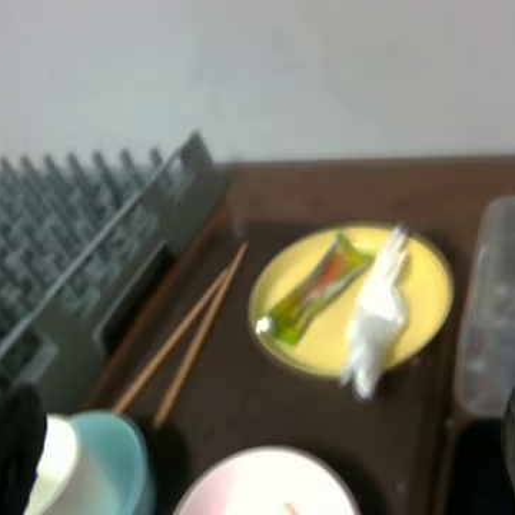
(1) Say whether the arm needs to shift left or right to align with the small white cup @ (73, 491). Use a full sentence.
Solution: Relative to my fingers, the small white cup @ (73, 491) is on my left.
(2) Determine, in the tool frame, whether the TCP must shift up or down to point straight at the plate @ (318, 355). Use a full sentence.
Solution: For pointing at the plate @ (318, 355), the required vertical shift in the tool frame is down.
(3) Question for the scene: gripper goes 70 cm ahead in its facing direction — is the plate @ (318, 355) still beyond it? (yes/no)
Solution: No
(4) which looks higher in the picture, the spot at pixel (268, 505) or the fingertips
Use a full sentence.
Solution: In the picture, the fingertips appear higher than the spot at pixel (268, 505).
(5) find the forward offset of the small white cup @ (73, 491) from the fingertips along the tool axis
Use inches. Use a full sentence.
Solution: The approach depth from the fingertips to the small white cup @ (73, 491) is about 5.1 in.
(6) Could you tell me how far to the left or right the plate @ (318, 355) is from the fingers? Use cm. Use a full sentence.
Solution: The side-to-side move that centers the gripper on the plate @ (318, 355) is 4.3 cm right.
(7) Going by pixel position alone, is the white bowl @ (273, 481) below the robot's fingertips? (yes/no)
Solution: Yes.
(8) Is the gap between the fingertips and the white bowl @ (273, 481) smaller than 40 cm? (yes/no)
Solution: Yes
